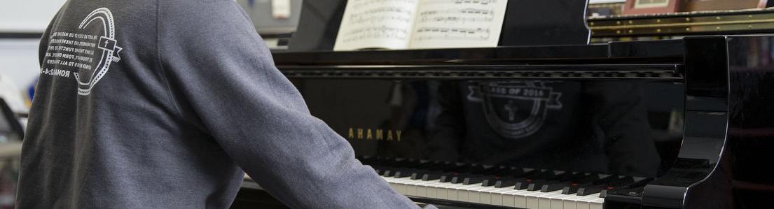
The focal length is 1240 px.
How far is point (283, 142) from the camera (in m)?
1.871
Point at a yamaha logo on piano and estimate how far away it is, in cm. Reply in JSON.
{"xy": [374, 134], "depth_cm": 282.5}
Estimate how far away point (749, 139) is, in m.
2.259
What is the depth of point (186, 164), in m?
1.956
